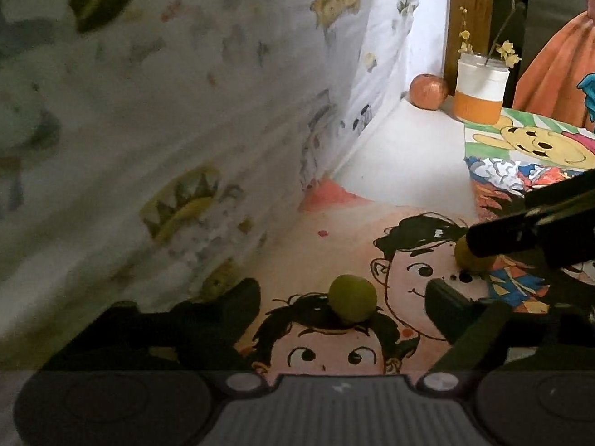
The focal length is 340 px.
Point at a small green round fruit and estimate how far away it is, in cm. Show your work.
Pixel: (353, 296)
Endpoints: (335, 278), (369, 316)
Apparent size = √((369 − 335)² + (316 − 278)²) = 51 px
Physical size ≈ 2.8 cm
Distance = focal length × physical size ÷ apparent size = 340 × 2.8 ÷ 51 = 18.7 cm
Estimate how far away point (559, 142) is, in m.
0.450
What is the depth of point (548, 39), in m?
0.613
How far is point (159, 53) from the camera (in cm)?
7.5
